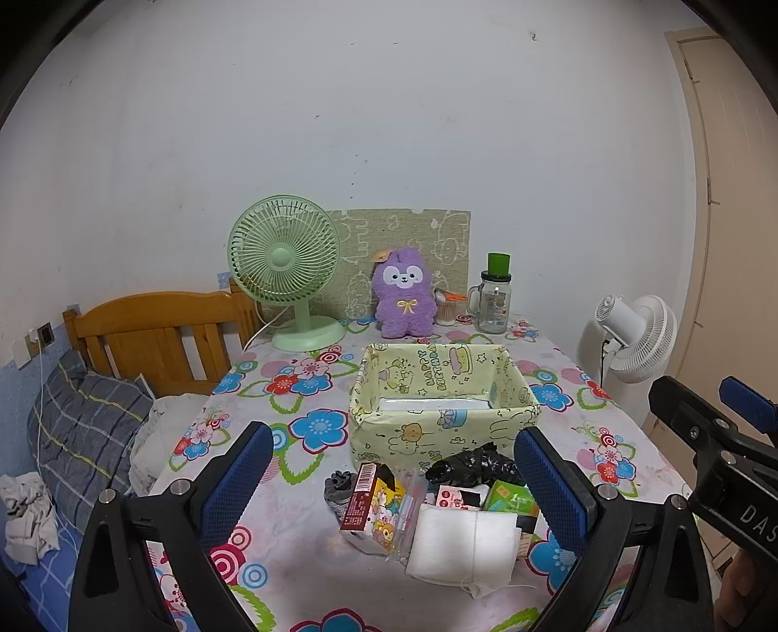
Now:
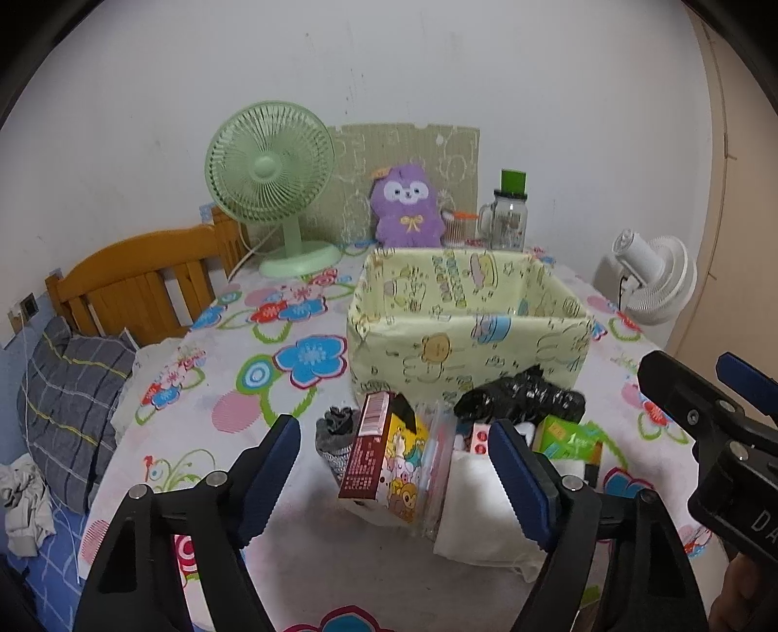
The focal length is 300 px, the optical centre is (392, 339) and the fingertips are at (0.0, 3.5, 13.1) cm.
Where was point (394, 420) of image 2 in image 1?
[379, 482]
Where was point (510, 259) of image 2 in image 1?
[483, 350]
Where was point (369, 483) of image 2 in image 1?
[360, 521]
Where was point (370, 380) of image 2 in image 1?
[364, 452]
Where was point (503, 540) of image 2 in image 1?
[455, 566]
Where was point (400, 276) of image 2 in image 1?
[392, 366]
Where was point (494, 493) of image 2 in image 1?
[452, 533]
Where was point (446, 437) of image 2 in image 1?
[419, 494]
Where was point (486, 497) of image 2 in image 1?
[445, 536]
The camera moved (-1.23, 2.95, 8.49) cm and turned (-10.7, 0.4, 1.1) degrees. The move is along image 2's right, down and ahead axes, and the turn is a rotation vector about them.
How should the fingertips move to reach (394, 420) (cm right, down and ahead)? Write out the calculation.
Same point in image 1: (379, 482)
Lens distortion: too large to triangulate
Depth by eye ≈ 16.7 cm
Right of the camera = (x − centre x) × depth ÷ focal length = (394 − 392) × 16.7 ÷ 300 = 0.1 cm
Down from the camera = (y − centre y) × depth ÷ focal length = (420 − 339) × 16.7 ÷ 300 = 4.5 cm
From the fingertips = (right, down, depth) − fingertips = (0.1, 4.5, 16.7) − (0.0, 3.5, 13.1) = (0.1, 1.0, 3.6) cm
If I closed now, would that point be between the fingertips? no
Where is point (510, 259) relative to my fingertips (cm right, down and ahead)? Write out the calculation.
Same point in image 1: (483, 350)
Lens distortion: too large to triangulate
Depth by eye ≈ 31.9 cm
Right of the camera ≈ 13.6 cm
Down from the camera ≈ -9.2 cm
From the fingertips = (right, down, depth) − fingertips = (13.6, -9.2, 31.9) − (0.0, 3.5, 13.1) = (13.6, -12.7, 18.8) cm
If I closed now, would that point be between the fingertips? no
